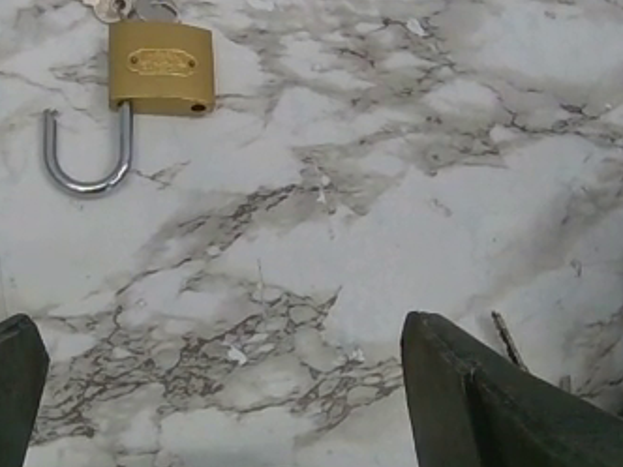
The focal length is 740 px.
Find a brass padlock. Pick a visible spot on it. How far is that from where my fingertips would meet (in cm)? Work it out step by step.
Where the fingertips would meet: pixel (220, 330), depth ≈ 14.9 cm
Brass padlock: pixel (160, 60), depth ≈ 33.1 cm
Forward = object depth - fingertip depth = 33.1 - 14.9 = 18.2 cm
Right of the fingertips ≈ -3.6 cm
Down from the fingertips ≈ -9.8 cm
Total distance = sqrt(forward^2 + right^2 + down^2) = sqrt(18.2^2 + (-3.6)^2 + (-9.8)^2) = 21.0 cm
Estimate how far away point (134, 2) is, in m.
0.349
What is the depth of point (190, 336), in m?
0.312
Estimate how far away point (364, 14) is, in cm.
38.9
